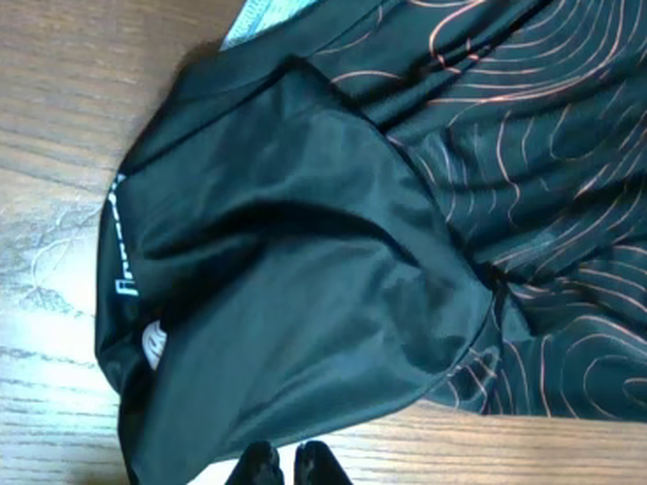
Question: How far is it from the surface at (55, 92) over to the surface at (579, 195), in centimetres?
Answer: Straight line: 25.6 centimetres.

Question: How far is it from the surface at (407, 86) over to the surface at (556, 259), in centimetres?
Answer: Straight line: 12.2 centimetres.

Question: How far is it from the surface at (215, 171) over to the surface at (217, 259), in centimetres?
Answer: Straight line: 3.8 centimetres.

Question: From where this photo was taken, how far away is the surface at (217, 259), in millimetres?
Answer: Depth: 250 millimetres.

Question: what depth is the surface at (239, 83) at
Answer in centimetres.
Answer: Depth: 24.8 centimetres.

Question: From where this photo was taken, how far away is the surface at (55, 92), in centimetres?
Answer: Maybe 23.4 centimetres.

